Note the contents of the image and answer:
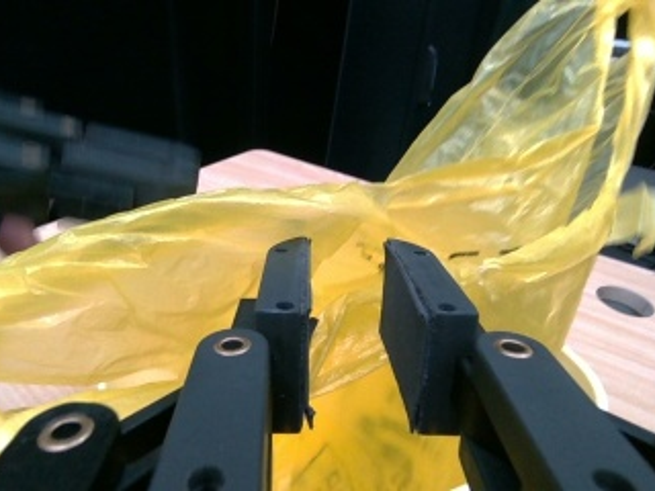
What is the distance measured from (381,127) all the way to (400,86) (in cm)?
14.7

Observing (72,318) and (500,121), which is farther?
(500,121)

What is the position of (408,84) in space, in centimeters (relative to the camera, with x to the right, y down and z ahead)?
(26.8, -53.6, 149.4)

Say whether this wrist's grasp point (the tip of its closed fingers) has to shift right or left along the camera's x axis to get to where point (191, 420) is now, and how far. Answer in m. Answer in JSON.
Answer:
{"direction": "left", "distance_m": 0.020}

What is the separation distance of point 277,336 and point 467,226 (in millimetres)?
113

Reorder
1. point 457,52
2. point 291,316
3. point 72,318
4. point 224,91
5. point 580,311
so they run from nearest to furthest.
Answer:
point 291,316
point 72,318
point 580,311
point 224,91
point 457,52

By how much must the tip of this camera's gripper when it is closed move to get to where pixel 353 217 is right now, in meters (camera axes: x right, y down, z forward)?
(0.005, -0.016, 0.041)

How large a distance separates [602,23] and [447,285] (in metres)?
0.149

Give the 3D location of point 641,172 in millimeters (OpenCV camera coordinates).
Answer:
(1124, -261, 1631)

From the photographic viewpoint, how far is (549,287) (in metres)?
0.141

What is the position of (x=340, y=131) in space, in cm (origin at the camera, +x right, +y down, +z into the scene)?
(4.5, -39.6, 155.3)

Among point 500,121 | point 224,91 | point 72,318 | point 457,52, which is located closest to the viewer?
point 72,318

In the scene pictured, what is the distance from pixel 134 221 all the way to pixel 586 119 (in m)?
0.163

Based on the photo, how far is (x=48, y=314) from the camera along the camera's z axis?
0.389ft

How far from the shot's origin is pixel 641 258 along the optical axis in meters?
1.768

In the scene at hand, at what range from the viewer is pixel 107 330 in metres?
0.126

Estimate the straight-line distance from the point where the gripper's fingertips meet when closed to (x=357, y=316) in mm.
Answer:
26

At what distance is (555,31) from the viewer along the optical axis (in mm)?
178

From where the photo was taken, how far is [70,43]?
1.046m

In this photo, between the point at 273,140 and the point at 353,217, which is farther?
the point at 273,140

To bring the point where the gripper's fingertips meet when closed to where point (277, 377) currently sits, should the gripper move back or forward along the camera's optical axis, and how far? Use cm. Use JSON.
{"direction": "back", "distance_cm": 3.9}

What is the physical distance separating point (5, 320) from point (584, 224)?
177mm

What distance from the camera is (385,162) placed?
1.633m

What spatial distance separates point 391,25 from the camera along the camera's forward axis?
1394mm

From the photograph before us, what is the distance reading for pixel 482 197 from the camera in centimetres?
17.0

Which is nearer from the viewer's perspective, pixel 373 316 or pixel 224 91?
pixel 373 316
